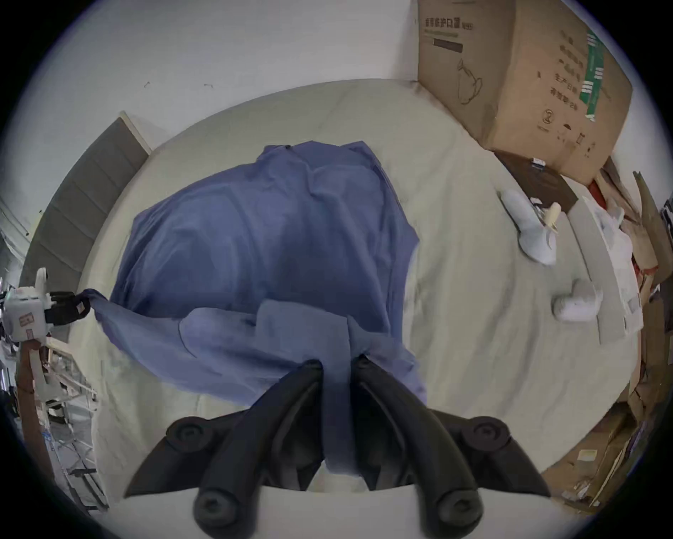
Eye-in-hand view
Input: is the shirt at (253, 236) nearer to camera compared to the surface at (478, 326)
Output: No.
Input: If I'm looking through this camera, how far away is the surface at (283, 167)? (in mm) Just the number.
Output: 291
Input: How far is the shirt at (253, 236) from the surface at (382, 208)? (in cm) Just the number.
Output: 17.3
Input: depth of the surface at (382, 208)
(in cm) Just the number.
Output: 25.3
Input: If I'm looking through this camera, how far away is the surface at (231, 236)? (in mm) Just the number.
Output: 254
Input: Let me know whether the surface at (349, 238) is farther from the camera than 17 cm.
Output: Yes.
